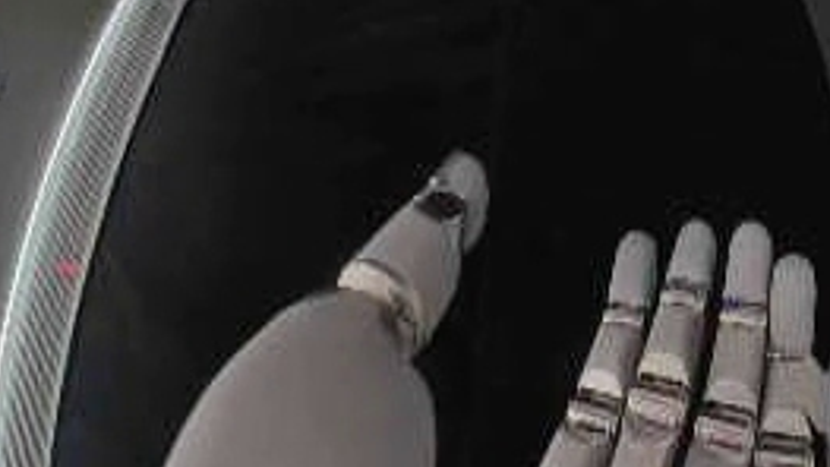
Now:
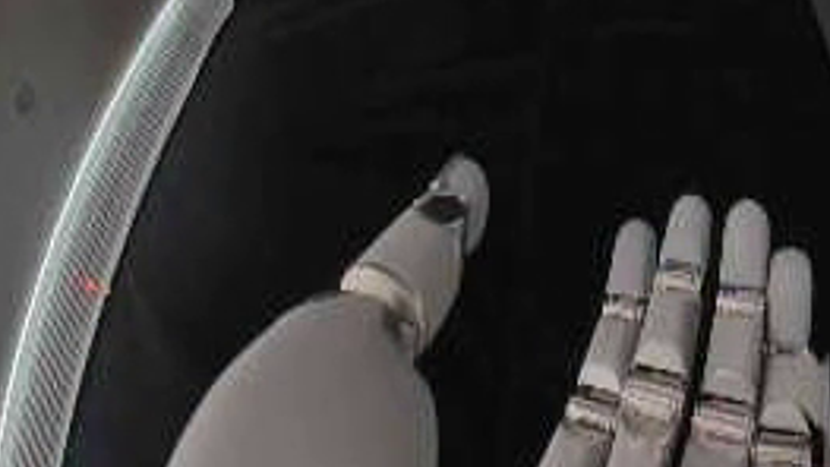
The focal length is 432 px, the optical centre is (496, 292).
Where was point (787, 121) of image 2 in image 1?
[761, 51]
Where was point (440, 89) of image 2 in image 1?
[412, 37]
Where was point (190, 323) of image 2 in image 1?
[172, 293]
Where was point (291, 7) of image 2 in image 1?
out of view
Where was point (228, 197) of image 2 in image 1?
[204, 163]
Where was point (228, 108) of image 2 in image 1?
[200, 76]
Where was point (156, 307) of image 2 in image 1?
[137, 282]
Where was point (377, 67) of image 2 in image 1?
[348, 20]
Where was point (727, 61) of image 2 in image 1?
out of view
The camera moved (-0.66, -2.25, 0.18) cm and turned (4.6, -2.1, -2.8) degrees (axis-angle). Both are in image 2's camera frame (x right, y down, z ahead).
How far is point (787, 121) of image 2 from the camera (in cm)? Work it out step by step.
Same point in image 1: (761, 51)
Lens distortion: too large to triangulate
Depth ≈ 59.5 cm
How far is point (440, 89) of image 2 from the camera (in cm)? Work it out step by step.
Same point in image 1: (412, 37)
Lens distortion: too large to triangulate
Depth ≈ 81.2 cm
